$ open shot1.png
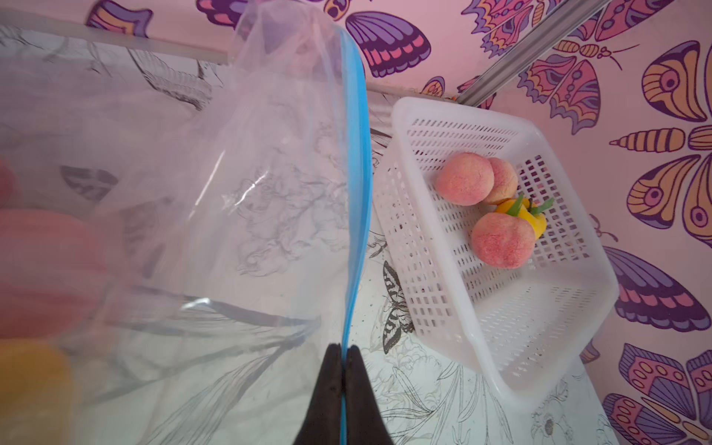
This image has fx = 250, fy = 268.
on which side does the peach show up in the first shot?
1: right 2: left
1
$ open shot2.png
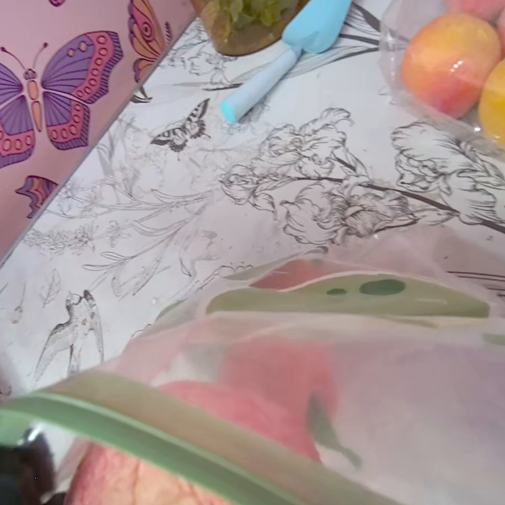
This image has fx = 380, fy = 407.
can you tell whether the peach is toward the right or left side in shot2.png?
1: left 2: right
2
